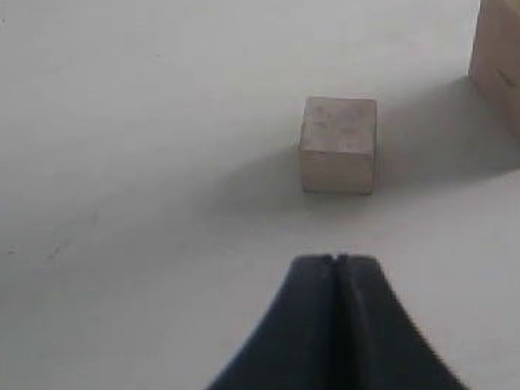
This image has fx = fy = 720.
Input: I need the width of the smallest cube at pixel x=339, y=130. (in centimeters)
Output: 4.0
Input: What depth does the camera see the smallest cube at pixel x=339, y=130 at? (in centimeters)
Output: 39.3
